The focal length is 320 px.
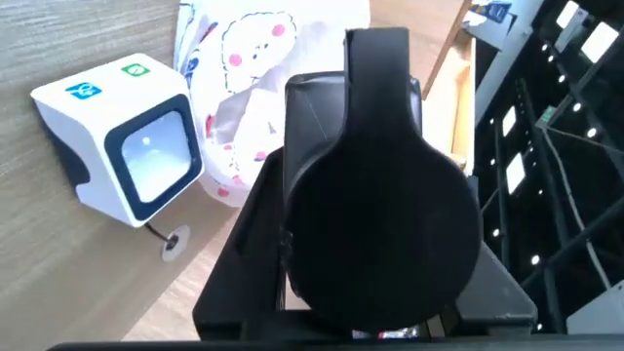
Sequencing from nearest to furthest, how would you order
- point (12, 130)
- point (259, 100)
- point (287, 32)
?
point (12, 130), point (287, 32), point (259, 100)

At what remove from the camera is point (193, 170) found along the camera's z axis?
1.033ft

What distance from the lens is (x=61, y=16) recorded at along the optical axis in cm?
21.1

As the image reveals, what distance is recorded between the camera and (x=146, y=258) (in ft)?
1.386

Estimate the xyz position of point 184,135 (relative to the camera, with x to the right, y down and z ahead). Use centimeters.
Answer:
(-11.8, -3.6, 29.0)

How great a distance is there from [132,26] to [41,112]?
0.097m

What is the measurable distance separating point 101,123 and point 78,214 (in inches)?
5.03

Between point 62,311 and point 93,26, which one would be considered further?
point 62,311

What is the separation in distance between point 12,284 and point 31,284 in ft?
0.056

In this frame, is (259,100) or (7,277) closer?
(7,277)

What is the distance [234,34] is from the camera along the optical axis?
1.039ft

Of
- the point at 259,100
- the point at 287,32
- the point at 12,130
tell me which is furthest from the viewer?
the point at 259,100

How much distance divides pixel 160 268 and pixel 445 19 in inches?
29.26

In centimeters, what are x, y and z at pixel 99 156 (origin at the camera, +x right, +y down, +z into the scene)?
(-15.5, -1.3, 22.8)

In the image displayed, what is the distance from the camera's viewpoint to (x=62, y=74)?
227mm

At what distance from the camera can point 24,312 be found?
0.283 m

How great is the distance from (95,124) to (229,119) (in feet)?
0.771

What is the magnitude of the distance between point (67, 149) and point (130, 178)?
0.158 ft

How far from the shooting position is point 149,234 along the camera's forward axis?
0.404 m

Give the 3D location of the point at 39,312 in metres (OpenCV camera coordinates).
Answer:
(-0.261, 0.132, 0.298)

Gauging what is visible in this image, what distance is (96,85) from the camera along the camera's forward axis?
0.764ft

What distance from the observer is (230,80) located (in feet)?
1.001
